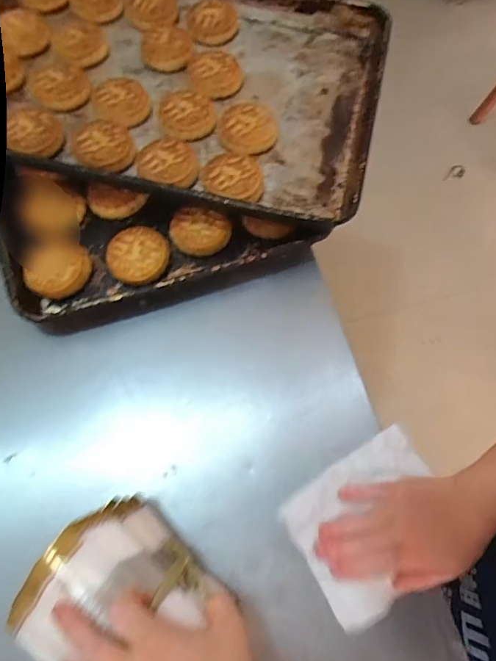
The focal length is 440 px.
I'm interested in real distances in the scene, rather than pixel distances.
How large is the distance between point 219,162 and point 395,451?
1.312ft

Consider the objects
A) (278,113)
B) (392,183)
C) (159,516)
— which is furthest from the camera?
(392,183)

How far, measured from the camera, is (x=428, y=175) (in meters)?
1.577

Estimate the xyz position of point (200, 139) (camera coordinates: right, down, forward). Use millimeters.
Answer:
(-64, -260, 593)

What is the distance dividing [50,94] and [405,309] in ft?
3.942

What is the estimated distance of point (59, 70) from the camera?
2.009 feet

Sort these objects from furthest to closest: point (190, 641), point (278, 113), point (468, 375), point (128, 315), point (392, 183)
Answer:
point (392, 183), point (468, 375), point (278, 113), point (128, 315), point (190, 641)

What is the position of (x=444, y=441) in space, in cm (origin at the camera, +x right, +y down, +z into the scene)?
(55.5, 31.1, 124.1)

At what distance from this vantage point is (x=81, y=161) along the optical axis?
556 millimetres

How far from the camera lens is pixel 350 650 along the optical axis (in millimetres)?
441

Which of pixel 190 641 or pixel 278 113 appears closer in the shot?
pixel 190 641

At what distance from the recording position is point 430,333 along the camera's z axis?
4.549 feet

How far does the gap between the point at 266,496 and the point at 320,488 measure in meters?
0.058

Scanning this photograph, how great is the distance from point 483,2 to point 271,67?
1922 millimetres

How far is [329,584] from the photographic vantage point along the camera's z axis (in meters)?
0.433

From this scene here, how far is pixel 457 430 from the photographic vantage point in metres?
1.242

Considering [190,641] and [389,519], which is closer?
[190,641]

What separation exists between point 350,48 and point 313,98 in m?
0.123

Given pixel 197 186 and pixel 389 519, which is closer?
pixel 389 519

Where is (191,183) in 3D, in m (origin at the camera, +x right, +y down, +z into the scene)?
(-0.072, -0.187, 0.558)

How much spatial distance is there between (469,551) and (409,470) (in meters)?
0.089

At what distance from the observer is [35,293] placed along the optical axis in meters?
0.541

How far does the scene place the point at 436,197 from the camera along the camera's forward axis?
1.566m
